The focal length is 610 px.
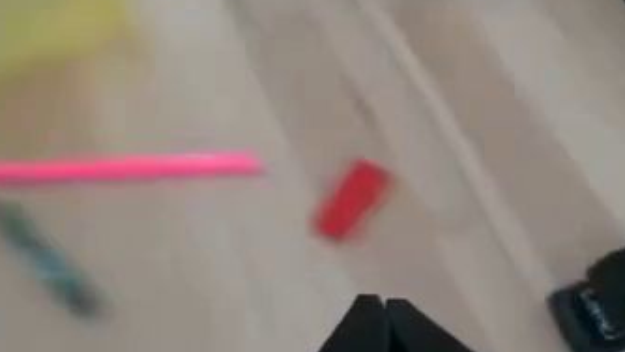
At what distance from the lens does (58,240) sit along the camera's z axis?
0.336m

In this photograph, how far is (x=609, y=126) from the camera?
1.174 ft

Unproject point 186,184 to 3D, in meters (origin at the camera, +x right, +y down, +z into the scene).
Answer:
(-0.073, 0.005, 0.352)

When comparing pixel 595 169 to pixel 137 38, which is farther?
pixel 137 38

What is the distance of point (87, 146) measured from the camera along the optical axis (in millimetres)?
369

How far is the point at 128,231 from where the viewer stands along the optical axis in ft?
1.106

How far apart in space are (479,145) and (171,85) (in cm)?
19.6

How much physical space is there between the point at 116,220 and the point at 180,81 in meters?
0.103

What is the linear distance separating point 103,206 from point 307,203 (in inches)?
4.58

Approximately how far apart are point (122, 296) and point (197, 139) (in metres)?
0.104

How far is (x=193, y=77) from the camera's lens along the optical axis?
1.294 ft

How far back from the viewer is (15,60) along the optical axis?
15.01 inches

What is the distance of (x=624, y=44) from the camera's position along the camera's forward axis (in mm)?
391

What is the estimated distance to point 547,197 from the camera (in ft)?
1.099

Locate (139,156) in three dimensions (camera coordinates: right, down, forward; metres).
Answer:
(-0.102, -0.011, 0.364)

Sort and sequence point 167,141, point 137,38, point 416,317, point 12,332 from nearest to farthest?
point 416,317
point 12,332
point 167,141
point 137,38

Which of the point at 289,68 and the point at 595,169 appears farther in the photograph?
the point at 289,68

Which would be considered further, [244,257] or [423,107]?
[423,107]

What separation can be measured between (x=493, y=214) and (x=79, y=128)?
0.828 ft

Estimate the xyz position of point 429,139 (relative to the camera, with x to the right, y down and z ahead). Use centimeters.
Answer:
(7.0, -2.1, 36.0)

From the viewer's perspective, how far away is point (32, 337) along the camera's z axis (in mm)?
306

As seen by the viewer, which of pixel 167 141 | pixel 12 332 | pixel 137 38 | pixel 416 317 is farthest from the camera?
pixel 137 38

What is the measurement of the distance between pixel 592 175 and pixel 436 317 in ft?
0.418
